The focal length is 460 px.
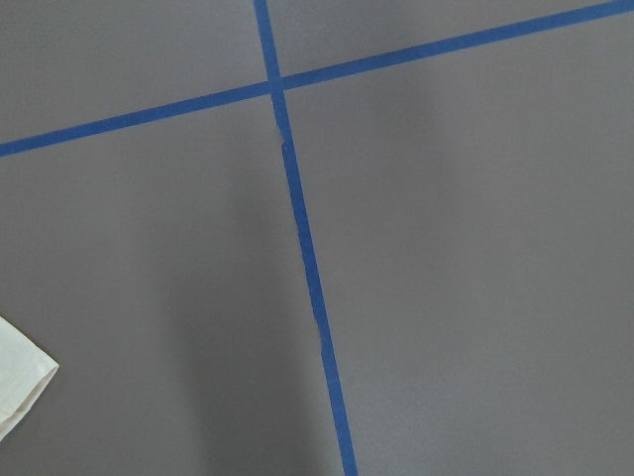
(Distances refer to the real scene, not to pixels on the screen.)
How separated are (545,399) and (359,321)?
0.145 m

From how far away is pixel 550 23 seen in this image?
13.09 inches

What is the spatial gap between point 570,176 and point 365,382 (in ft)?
0.695

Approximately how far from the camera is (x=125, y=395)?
357 mm

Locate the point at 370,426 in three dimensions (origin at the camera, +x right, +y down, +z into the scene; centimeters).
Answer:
(3.9, 14.2, 34.1)

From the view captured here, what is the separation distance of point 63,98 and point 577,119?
0.391 meters

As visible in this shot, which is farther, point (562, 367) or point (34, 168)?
point (34, 168)

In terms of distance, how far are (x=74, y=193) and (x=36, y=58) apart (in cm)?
11.5

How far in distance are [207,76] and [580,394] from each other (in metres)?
0.362

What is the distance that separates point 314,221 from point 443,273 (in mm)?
103

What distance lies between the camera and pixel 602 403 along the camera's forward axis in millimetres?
327

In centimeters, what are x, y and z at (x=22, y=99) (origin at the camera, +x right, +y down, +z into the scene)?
(-23.8, -11.0, 36.6)

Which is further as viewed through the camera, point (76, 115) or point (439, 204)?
point (76, 115)

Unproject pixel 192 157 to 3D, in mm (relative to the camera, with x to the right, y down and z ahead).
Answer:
(-97, -61, 354)

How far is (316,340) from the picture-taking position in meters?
0.345

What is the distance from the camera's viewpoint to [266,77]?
35.0cm

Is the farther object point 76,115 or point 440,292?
point 76,115

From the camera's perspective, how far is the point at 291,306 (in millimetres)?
346

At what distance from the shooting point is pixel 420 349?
0.338 metres

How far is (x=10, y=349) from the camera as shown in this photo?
1.188 feet

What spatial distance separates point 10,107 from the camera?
0.367 metres
